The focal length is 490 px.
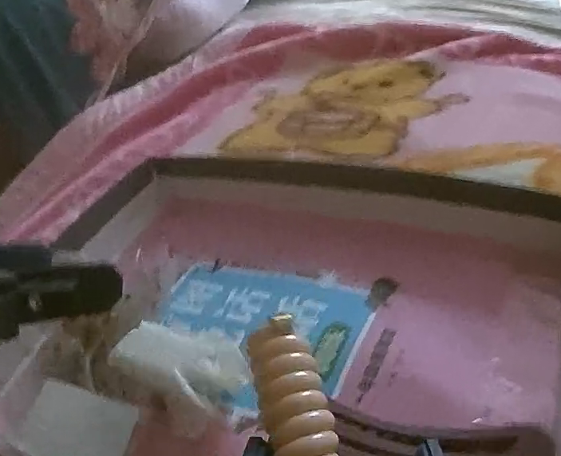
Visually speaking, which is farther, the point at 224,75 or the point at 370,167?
the point at 224,75

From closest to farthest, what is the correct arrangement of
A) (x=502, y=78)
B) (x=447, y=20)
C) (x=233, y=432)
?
1. (x=233, y=432)
2. (x=502, y=78)
3. (x=447, y=20)

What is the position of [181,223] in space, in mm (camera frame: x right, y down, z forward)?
(-70, -5, 347)

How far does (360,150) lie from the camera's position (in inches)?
14.88

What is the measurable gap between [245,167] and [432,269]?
0.144 metres

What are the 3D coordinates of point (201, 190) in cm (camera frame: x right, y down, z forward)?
(-5.7, -2.8, 35.4)

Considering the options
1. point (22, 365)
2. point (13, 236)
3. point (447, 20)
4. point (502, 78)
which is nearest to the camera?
point (22, 365)

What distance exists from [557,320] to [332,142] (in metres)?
0.241

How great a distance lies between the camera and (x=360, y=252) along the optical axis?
10.89 inches

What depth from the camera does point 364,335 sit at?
22.4cm

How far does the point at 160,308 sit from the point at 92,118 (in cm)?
32.0

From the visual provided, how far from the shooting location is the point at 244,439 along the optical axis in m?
0.194

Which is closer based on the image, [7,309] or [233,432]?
[7,309]

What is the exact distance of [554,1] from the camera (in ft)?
2.571

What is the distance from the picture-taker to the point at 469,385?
190 millimetres

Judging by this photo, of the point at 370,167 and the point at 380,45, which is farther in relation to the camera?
the point at 380,45

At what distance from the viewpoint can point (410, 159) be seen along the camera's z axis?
0.353 m

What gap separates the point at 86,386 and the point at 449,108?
36.6 cm

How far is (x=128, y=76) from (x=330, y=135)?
0.369 m

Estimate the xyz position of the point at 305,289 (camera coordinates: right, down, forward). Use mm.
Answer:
(13, 33, 258)

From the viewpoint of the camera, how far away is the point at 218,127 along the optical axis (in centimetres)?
47.1

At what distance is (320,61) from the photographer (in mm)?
568

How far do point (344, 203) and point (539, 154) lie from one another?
164mm
